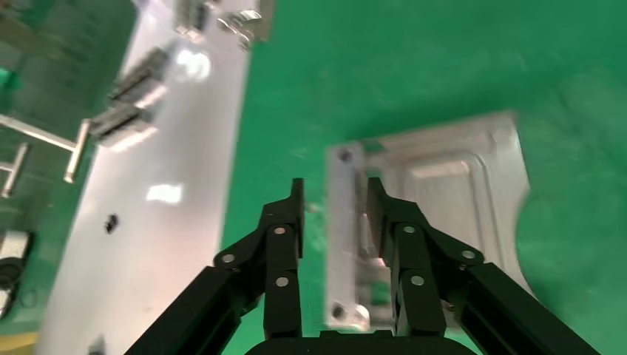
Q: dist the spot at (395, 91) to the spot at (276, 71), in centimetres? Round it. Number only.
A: 12
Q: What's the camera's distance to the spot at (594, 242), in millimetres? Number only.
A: 151
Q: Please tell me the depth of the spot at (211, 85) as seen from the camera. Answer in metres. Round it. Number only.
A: 0.51
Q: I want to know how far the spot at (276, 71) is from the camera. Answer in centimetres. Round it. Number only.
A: 29
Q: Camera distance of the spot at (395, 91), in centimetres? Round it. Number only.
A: 23
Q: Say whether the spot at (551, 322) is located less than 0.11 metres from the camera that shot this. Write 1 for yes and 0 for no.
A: 1
